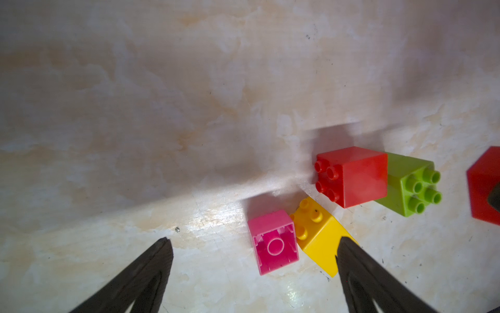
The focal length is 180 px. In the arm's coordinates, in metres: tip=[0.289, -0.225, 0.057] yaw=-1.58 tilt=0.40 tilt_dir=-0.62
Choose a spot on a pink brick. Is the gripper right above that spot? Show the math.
Pink brick: at (271, 228)
Spot straight below the gripper: (237, 208)
Error right in the picture ≈ 0.021 m
Error up in the picture ≈ -0.007 m
Picture right, in the arm's axes = (cos(yaw), sin(yaw)) = (cos(-1.58), sin(-1.58)) = (-0.009, -1.000)
Picture up, in the arm's axes = (-sin(yaw), cos(yaw)) = (1.000, -0.009)
Move = error right * picture right + error up * picture up = 0.021 * (-0.009, -1.000) + (-0.007) * (1.000, -0.009) = (-0.007, -0.021) m
Goal = tip + move = (0.289, -0.225) + (-0.007, -0.021) = (0.282, -0.246) m
Distance to move = sqrt((-0.007)^2 + (-0.021)^2) = 0.022 m
Lined up (within 0.02 m)? 0.022 >= 0.02, so no
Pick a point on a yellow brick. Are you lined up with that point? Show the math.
Yellow brick: at (320, 232)
Spot straight below the gripper: (237, 208)
Error right in the picture ≈ 0.055 m
Error up in the picture ≈ -0.008 m
Picture right, in the arm's axes = (cos(yaw), sin(yaw)) = (cos(-1.58), sin(-1.58)) = (-0.009, -1.000)
Picture up, in the arm's axes = (-sin(yaw), cos(yaw)) = (1.000, -0.009)
Move = error right * picture right + error up * picture up = 0.055 * (-0.009, -1.000) + (-0.008) * (1.000, -0.009) = (-0.008, -0.055) m
Goal = tip + move = (0.289, -0.225) + (-0.008, -0.055) = (0.281, -0.280) m
Distance to move = sqrt((-0.008)^2 + (-0.055)^2) = 0.056 m
Lined up (within 0.02 m)? 0.056 >= 0.02, so no
